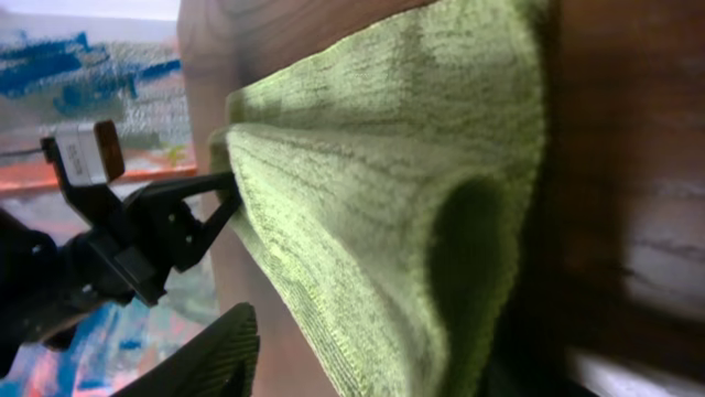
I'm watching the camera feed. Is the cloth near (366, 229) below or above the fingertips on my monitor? above
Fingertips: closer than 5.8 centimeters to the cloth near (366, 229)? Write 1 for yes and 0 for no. 1
